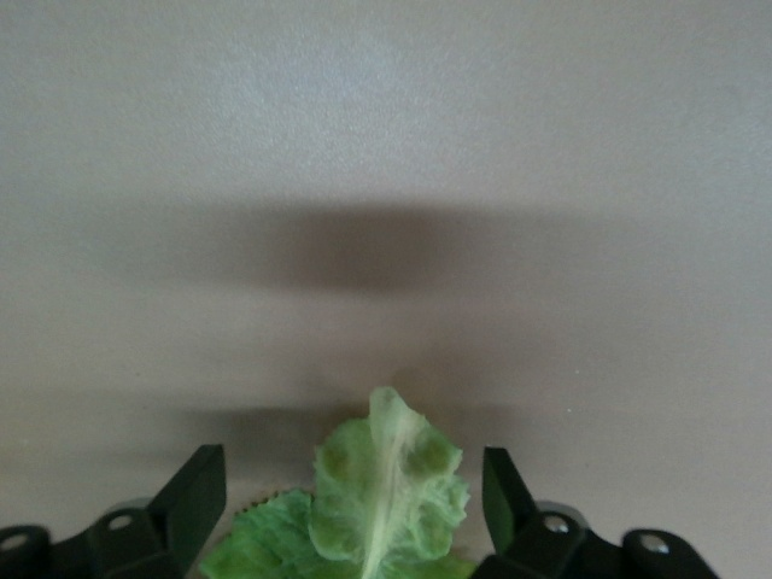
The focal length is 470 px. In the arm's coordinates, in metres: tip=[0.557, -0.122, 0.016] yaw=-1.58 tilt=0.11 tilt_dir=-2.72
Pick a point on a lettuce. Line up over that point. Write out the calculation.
Lettuce: at (381, 518)
Going straight down, the gripper lands at: (358, 452)
Offset right in the image ≈ 0.008 m
Offset up in the image ≈ -0.022 m
Image right, in the arm's axes = (cos(yaw), sin(yaw)) = (cos(-1.58), sin(-1.58)) = (-0.009, -1.000)
Image up, in the arm's axes = (-sin(yaw), cos(yaw)) = (1.000, -0.009)
Move = offset right * image right + offset up * image up = 0.008 * (-0.009, -1.000) + (-0.022) * (1.000, -0.009) = (-0.022, -0.008) m
New position = tip + move = (0.557, -0.122) + (-0.022, -0.008) = (0.535, -0.130) m
Length of the move = sqrt((-0.022)^2 + (-0.008)^2) = 0.023 m
Lined up to begin with (within 0.02 m)? 0.023 >= 0.02, so no
